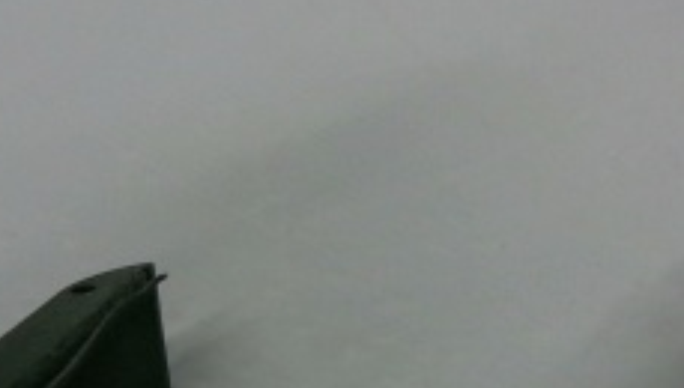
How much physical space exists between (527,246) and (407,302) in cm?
2.3

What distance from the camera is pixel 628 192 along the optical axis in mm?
114

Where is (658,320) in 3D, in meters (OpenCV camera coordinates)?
(0.052, 0.021, 0.101)

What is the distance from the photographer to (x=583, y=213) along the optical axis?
0.369 feet

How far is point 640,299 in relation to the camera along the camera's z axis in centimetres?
10.3

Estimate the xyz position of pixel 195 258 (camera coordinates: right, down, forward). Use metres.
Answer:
(-0.025, 0.011, 0.112)

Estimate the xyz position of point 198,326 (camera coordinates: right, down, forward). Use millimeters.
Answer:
(-23, 22, 105)

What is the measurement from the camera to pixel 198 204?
11.8 cm

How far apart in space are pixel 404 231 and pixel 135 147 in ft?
0.175

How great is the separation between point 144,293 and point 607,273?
7.3cm

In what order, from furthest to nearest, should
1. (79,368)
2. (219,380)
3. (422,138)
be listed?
1. (422,138)
2. (219,380)
3. (79,368)

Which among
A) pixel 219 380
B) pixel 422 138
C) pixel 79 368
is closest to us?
pixel 79 368

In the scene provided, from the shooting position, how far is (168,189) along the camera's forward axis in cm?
12.0

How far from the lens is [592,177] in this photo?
11.6 cm

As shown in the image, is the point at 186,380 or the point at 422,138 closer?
the point at 186,380

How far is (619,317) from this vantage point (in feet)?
0.333

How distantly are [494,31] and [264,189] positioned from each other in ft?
0.197

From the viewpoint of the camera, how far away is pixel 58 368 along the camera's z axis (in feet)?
0.214

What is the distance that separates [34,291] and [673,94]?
0.124m

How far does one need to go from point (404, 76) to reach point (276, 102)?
26 mm

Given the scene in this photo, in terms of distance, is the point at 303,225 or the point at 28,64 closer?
the point at 303,225

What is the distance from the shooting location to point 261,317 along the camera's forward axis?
105mm

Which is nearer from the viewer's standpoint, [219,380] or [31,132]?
[219,380]
